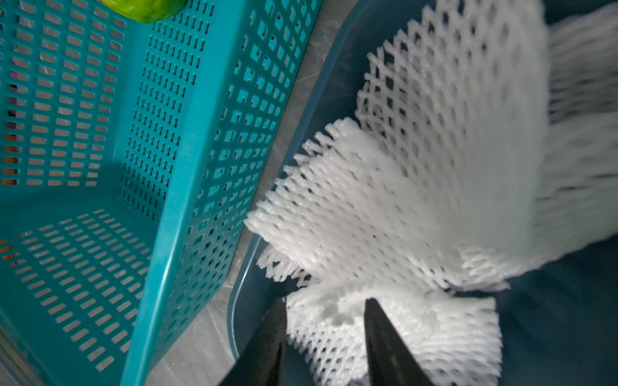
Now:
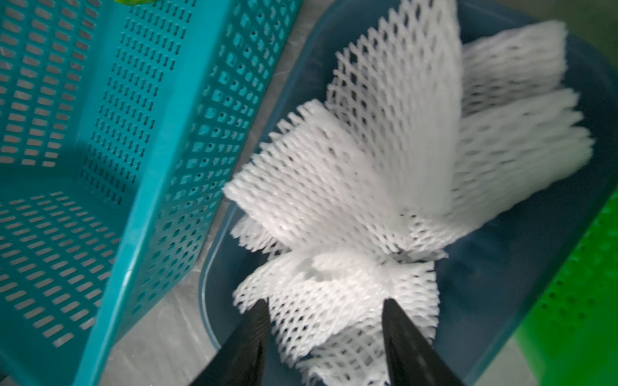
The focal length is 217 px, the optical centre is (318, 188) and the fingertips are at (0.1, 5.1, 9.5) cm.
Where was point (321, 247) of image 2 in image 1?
[353, 283]
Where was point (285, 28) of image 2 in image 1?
[306, 29]
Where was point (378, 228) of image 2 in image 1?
[423, 261]
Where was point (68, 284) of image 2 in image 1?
[110, 303]
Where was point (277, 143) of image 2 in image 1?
[303, 169]
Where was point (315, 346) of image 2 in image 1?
[351, 381]
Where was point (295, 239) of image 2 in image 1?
[326, 272]
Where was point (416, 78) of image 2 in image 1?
[477, 79]
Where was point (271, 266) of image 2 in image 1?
[301, 299]
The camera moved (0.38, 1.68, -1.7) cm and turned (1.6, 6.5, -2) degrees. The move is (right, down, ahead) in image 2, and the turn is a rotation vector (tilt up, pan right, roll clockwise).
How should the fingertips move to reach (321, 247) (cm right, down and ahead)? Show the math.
Same point in image 1: (353, 283)
Lens distortion: small
Without the rotation = (353, 283) rotated by (-1.6, -6.5, 2) degrees = (325, 290)
Parallax in y = 290 - 247 = 43 px
Pixels from centre = 290 - 188 = 102 px
Depth = (focal length · move down - pixels from centre · move ahead) / parallax = (217 · 1.68 - 102 · (-1.7)) / 43 = (364.56 - (-173.4)) / 43 = 537.96 / 43 = 12.5 cm
Right of the camera ≈ 0.1 cm
Down from the camera ≈ 3.2 cm
From the fingertips = (right, down, depth) - fingertips = (0.1, 3.2, 12.5) - (0.1, 5.1, 9.5) = (0.0, -1.9, 3.0) cm
If I closed now, would that point be between the fingertips? no
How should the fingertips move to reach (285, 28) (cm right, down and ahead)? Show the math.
Same point in image 1: (306, 29)
Lens distortion: small
Without the rotation = (306, 29) rotated by (-1.6, -6.5, 2) degrees = (287, 36)
Parallax in y = 36 - 28 = 8 px, too small to triangulate
Estimated depth ≈ 17.5 cm
Right of the camera ≈ -2.8 cm
Down from the camera ≈ -12.1 cm
From the fingertips = (right, down, depth) - fingertips = (-2.8, -12.1, 17.5) - (0.1, 5.1, 9.5) = (-2.9, -17.2, 8.0) cm
If I closed now, would that point be between the fingertips? no
